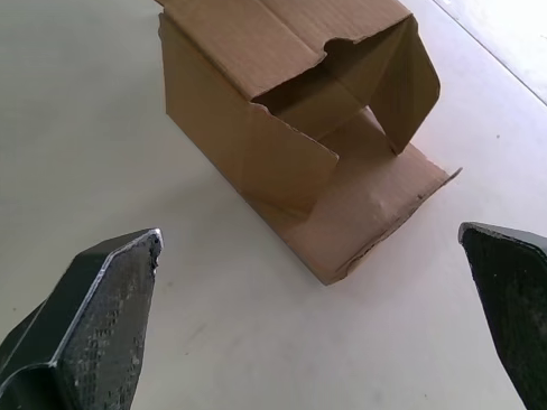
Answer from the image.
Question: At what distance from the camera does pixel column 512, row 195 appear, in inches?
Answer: 10 in.

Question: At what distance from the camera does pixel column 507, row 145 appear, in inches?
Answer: 11 in.

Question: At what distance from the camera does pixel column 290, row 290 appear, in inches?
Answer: 8 in.

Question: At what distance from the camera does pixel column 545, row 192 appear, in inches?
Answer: 11 in.

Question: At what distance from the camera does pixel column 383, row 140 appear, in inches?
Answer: 10 in.

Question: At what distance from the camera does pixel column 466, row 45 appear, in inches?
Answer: 13 in.

